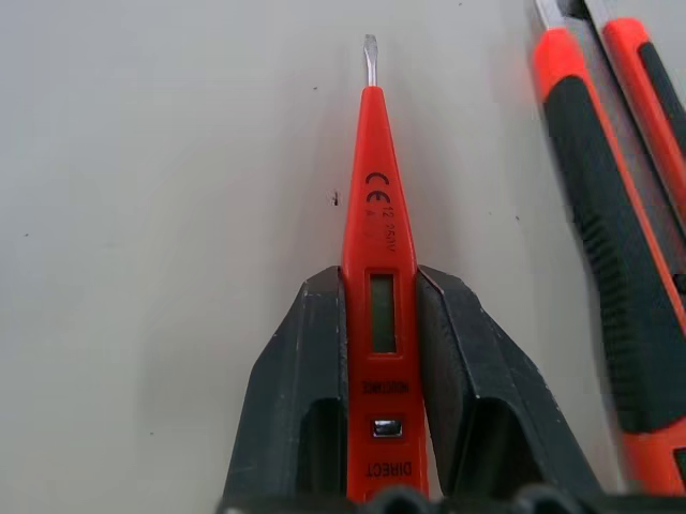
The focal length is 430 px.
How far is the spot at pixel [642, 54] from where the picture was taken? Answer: 0.113 m.
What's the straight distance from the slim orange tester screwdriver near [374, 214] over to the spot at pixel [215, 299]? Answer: 0.041 m.
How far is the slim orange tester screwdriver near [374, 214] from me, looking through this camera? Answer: 0.095 m.
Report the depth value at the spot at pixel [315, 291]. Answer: 0.081 m.
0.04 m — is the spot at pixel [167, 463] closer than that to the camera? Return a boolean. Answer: False
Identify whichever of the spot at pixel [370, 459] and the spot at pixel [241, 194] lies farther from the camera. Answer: The spot at pixel [241, 194].
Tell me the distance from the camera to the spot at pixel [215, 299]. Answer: 0.098 m.
